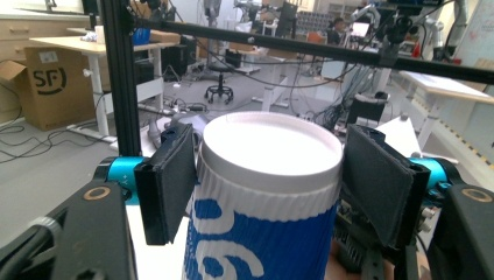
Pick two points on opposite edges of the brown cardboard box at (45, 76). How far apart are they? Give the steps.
True size ≈ 63.1 cm
Endpoints: (38, 48), (58, 126)
Size in the image = √((58 - 38)² + (126 - 48)²) = 81 px
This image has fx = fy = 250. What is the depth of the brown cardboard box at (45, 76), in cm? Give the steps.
Distance = focal length × true size / size in the image = 250 × 63.1 / 81 = 194.8 cm
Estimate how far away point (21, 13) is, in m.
2.061
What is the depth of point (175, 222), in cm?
7.9
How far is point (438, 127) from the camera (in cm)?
334.7
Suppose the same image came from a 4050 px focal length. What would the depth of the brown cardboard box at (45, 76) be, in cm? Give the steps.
Distance = focal length × true size / size in the image = 4050 × 63.1 / 81 = 3155.0 cm
